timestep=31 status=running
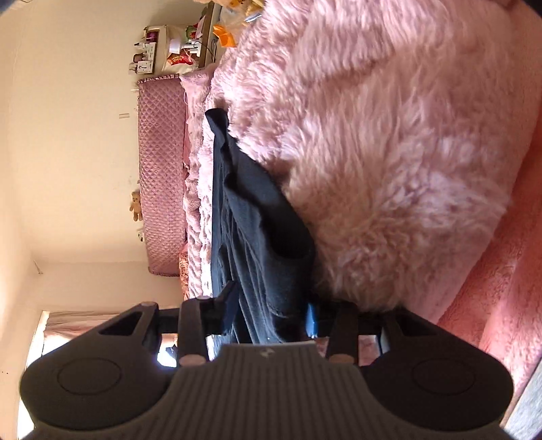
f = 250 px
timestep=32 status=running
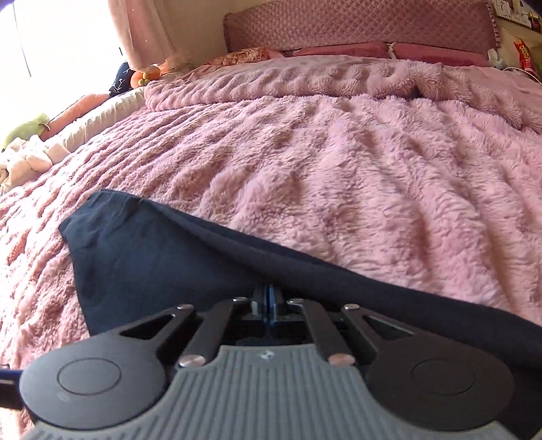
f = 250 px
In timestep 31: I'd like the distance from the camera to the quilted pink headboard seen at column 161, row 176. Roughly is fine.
2.1 m from the camera.

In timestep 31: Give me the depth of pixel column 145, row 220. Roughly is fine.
2.3 m, roughly.

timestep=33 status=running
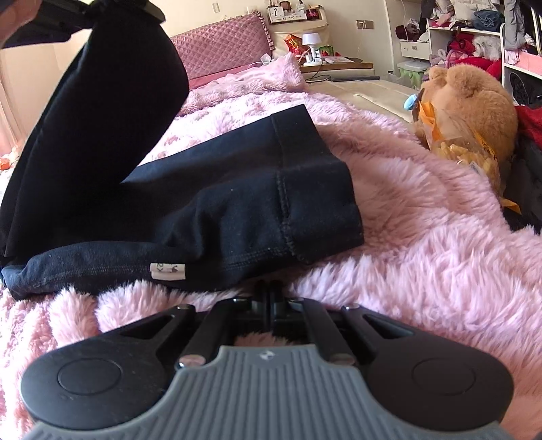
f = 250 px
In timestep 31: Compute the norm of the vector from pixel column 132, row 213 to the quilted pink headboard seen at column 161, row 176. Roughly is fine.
Somewhere around 0.7 m.

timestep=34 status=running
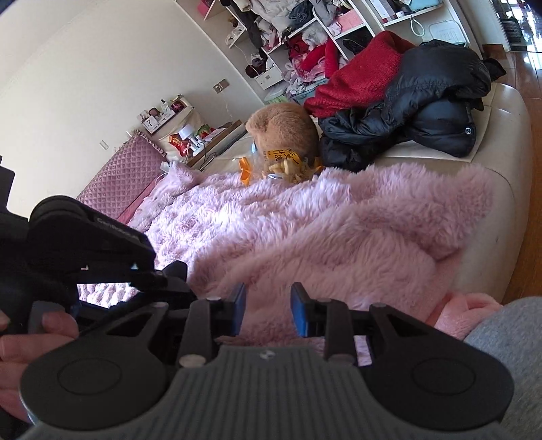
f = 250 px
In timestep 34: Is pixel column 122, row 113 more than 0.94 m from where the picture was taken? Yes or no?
Yes

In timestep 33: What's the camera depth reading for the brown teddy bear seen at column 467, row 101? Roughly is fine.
I'd estimate 0.2 m.

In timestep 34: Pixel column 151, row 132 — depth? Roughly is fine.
Depth: 2.0 m.

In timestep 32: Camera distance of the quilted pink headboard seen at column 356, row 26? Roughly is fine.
Around 1.2 m.

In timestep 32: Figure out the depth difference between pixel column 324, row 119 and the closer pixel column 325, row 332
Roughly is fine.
Close to 0.3 m.

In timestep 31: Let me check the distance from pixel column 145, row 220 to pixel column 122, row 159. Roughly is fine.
It comes to 0.7 m.

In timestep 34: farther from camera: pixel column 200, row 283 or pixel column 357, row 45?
Looks like pixel column 357, row 45.

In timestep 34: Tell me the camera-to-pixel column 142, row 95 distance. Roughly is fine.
Close to 2.0 m.

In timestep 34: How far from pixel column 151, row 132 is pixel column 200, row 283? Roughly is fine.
That's roughly 2.1 m.

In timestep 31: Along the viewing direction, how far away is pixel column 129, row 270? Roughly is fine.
2.6 m from the camera.

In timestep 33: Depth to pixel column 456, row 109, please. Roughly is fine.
0.2 m, roughly.

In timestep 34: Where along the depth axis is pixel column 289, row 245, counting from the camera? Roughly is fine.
That's 0.2 m.

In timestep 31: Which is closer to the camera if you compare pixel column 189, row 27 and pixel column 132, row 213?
Pixel column 189, row 27 is the nearer one.

